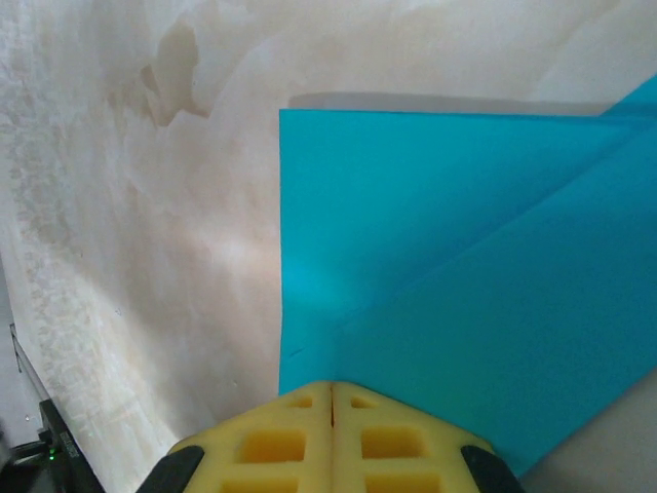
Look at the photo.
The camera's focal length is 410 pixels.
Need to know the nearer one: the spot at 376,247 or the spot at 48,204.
The spot at 376,247.
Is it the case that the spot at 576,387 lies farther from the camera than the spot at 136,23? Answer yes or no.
No.
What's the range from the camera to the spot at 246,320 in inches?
4.6 in.
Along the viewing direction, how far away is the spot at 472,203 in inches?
2.5 in.
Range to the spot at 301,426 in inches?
2.8 in.
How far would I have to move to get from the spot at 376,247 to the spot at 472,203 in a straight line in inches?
0.8 in.
